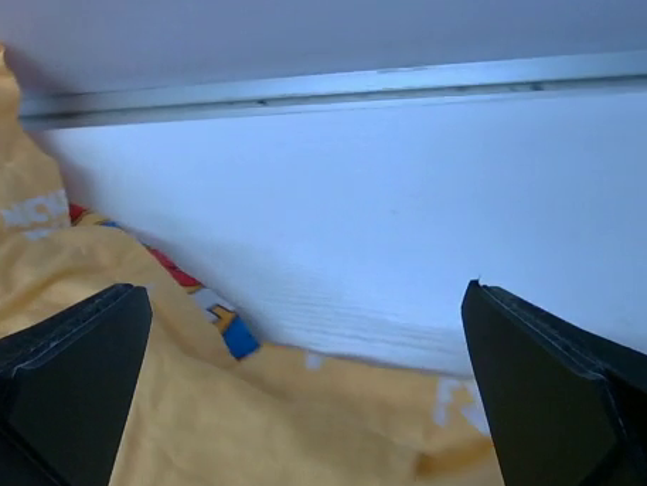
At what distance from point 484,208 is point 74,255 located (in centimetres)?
32.2

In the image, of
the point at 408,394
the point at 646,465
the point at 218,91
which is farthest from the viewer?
the point at 218,91

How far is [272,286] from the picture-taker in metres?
0.47

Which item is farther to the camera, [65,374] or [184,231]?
[184,231]

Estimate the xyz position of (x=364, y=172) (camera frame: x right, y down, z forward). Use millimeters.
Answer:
(33, -58, 458)

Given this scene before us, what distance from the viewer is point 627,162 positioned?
38.7cm

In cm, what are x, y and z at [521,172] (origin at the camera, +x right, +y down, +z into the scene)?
(14.6, -5.2, 41.2)

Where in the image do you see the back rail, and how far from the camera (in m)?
[422, 80], 0.459 m

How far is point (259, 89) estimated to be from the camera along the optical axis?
517 millimetres

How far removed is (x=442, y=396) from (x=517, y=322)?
26.7cm

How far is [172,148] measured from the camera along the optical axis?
0.54m

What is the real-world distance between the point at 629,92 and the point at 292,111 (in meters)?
0.27

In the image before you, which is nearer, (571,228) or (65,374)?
(65,374)

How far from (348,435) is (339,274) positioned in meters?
0.14

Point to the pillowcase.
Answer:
(282, 478)

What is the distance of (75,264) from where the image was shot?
1.428 feet

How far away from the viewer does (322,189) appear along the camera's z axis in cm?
46.9

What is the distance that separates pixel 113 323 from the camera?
0.416ft

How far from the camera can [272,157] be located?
0.49 meters
